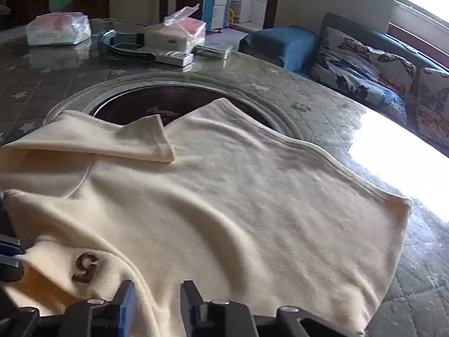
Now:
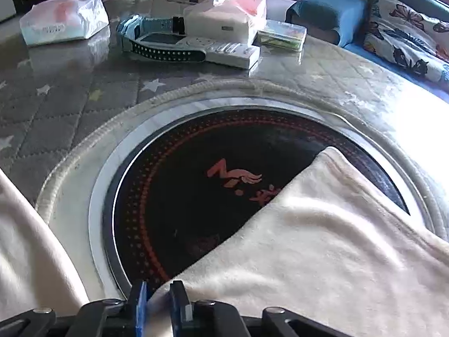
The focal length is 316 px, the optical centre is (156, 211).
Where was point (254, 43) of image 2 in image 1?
[191, 52]
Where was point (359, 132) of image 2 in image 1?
[251, 100]
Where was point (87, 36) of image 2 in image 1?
[75, 43]
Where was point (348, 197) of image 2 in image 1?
[230, 123]
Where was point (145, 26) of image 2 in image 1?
[117, 38]
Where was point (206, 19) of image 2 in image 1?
[158, 35]
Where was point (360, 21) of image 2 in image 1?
[309, 53]
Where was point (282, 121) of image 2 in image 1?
[198, 92]
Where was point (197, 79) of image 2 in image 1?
[148, 70]
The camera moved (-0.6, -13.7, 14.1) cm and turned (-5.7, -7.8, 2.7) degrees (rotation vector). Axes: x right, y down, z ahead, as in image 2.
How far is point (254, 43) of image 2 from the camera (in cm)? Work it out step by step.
Match in image 1: (191, 52)
Lens distortion: too large to triangulate
Estimated depth ≈ 36.5 cm
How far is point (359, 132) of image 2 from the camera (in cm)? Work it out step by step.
Match in image 1: (251, 100)
Lens distortion: too large to triangulate
Estimated depth ≈ 24.7 cm
